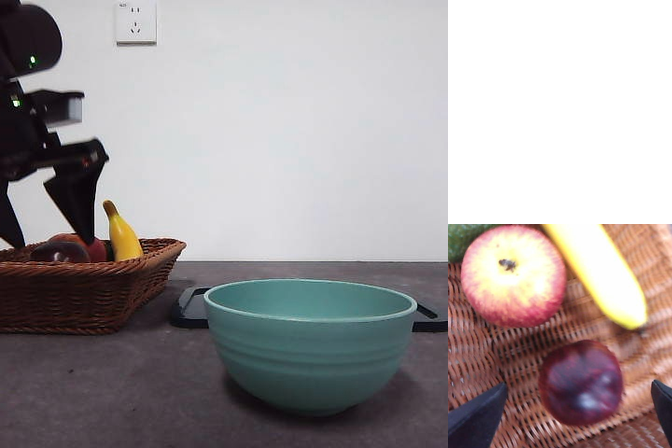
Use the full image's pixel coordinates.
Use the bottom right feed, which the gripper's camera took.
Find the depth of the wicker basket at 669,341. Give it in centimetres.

That's 17.0 centimetres.

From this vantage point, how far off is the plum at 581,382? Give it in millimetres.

Approximately 125 millimetres.

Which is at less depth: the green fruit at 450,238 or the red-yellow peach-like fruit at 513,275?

I'd say the red-yellow peach-like fruit.

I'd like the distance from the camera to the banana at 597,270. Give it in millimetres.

Approximately 158 millimetres.

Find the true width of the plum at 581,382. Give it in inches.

The plum at 581,382: about 2.2 inches.

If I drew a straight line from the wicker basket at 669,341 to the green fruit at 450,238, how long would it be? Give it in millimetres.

I'd say 180 millimetres.

